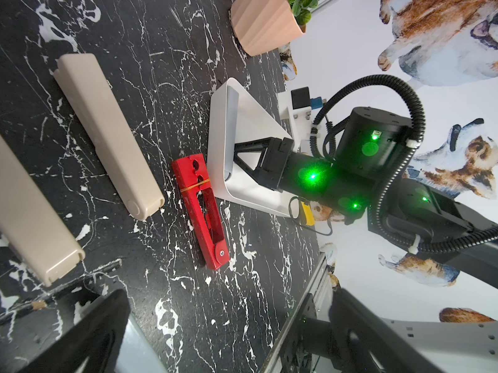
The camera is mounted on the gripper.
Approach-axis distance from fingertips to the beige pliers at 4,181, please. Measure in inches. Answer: 2.0 in.
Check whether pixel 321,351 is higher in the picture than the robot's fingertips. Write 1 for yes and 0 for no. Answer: 0.
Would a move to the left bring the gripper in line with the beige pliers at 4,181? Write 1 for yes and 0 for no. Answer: 1
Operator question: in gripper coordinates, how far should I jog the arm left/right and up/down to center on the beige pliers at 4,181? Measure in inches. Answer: Left 5.4 in / up 1.2 in.
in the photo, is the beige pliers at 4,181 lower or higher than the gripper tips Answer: Higher.
